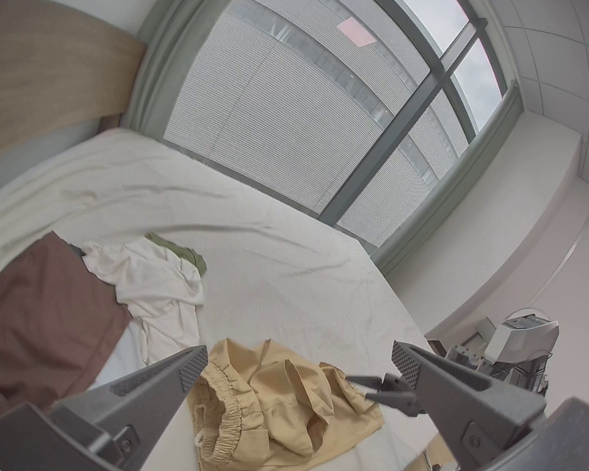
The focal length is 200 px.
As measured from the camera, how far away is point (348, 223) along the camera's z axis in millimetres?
1716

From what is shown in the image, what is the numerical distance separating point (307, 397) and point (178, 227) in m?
0.552

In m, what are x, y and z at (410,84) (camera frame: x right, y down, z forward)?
(0.900, -1.204, 1.208)

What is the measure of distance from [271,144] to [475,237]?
78.73 inches

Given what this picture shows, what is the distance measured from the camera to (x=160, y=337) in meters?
0.265

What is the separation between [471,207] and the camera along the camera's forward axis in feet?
5.175

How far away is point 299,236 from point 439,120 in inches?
64.22

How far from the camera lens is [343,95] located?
1188 mm

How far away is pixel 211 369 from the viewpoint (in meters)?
0.243

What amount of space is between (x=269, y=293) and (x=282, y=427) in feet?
1.194

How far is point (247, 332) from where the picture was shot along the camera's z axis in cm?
42.3

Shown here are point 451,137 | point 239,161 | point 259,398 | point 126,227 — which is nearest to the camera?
point 259,398

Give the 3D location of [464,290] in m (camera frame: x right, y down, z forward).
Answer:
(1.590, 0.495, 1.454)

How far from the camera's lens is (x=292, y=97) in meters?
1.124

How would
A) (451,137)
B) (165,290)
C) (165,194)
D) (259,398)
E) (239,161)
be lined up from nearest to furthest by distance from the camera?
(259,398), (165,290), (165,194), (239,161), (451,137)

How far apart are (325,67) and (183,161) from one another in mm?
1050

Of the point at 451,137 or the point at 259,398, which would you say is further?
the point at 451,137

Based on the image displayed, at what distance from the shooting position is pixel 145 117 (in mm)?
825

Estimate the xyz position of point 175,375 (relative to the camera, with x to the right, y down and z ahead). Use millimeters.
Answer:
(-46, 53, 58)

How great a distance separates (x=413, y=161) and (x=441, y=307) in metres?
1.378

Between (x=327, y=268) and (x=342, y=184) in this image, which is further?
(x=342, y=184)

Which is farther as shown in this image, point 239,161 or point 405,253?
point 405,253

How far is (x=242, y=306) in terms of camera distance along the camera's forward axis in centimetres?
47.5
